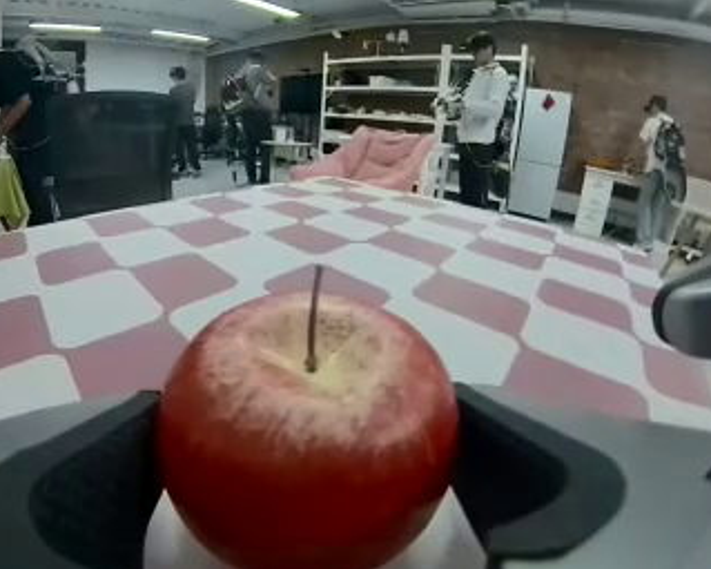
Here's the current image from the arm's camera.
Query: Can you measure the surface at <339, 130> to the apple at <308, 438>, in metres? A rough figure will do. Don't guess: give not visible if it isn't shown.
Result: 5.1
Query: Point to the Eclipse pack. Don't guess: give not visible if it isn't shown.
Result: not visible
